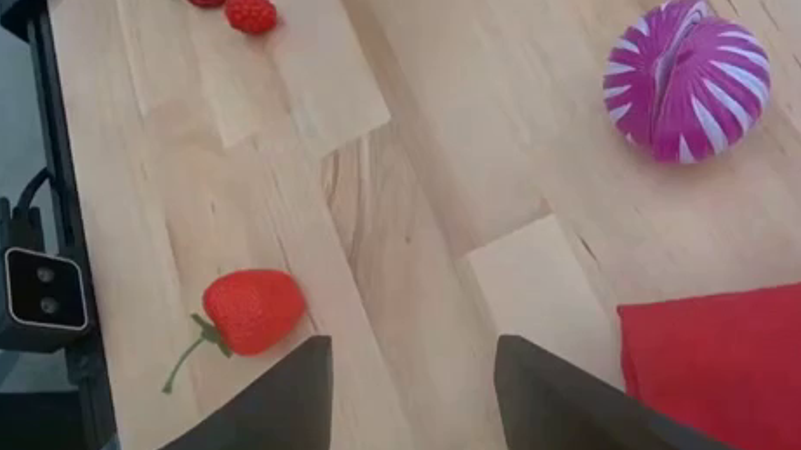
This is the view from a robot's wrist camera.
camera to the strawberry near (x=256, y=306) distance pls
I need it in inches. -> That's 9.8 in.
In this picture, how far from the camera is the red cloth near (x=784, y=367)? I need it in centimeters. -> The depth is 17.6 cm.
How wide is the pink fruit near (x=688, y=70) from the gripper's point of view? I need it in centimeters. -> I'd say 5.4 cm.
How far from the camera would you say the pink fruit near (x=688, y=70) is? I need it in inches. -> I'd estimate 7.5 in.
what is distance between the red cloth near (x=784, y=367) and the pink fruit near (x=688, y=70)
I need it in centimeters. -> I get 10.2 cm.
